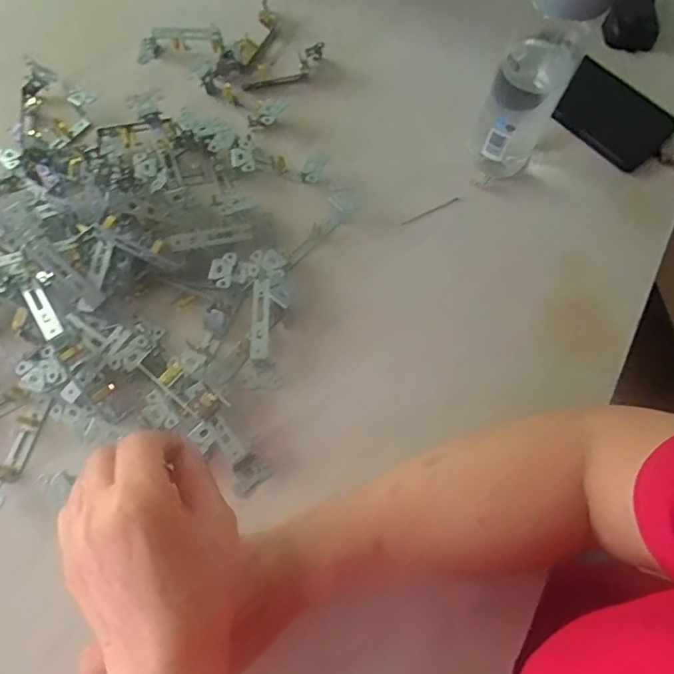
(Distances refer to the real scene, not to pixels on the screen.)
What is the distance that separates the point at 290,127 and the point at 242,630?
0.42 m

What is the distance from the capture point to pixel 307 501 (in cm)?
40.9

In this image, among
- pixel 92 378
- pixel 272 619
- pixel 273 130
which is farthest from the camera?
pixel 273 130

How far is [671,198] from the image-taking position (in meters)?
0.48

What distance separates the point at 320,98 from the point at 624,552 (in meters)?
0.45

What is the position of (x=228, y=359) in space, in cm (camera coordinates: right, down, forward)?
(-8.9, 1.8, 42.6)

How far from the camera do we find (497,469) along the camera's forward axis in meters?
0.34

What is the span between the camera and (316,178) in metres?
0.46

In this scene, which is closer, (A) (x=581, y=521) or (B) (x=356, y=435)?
(A) (x=581, y=521)

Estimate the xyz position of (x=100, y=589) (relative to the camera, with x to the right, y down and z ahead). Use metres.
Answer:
(-0.115, 0.122, 0.252)

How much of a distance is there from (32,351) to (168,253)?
5.14 inches

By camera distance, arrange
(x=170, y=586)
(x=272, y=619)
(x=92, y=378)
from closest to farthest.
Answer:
(x=170, y=586)
(x=272, y=619)
(x=92, y=378)

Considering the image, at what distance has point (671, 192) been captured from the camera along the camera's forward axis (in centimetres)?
48.5

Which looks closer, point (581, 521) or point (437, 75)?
point (581, 521)

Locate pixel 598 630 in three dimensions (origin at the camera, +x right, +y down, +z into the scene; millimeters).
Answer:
(125, 140, 248)

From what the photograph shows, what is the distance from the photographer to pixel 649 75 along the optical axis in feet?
1.79

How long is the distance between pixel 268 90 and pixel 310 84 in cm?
4.2

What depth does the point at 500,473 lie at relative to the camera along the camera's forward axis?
336 millimetres

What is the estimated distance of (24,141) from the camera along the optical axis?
1.543ft

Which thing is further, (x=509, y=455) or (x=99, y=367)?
(x=99, y=367)

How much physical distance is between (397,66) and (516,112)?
4.97 inches

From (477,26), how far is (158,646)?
0.53 metres

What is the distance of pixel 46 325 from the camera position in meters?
0.40
